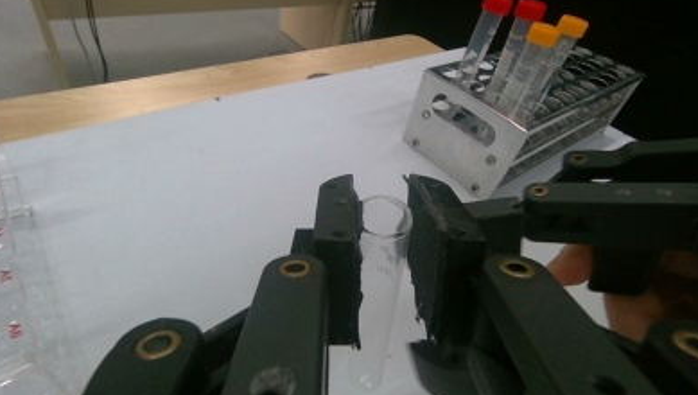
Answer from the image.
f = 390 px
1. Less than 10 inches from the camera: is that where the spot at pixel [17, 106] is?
No.
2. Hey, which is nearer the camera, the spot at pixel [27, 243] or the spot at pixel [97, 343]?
The nearer to the camera, of the spot at pixel [27, 243] and the spot at pixel [97, 343], is the spot at pixel [97, 343].
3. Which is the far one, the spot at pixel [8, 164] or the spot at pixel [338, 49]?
Between the spot at pixel [8, 164] and the spot at pixel [338, 49], the greater distance from the camera belongs to the spot at pixel [338, 49].
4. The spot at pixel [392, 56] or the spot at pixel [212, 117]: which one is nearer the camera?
Of the spot at pixel [392, 56] and the spot at pixel [212, 117], the camera is closer to the spot at pixel [212, 117].
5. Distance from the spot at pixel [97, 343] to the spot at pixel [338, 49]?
From the spot at pixel [338, 49] to the spot at pixel [97, 343] it is 18.8 inches.
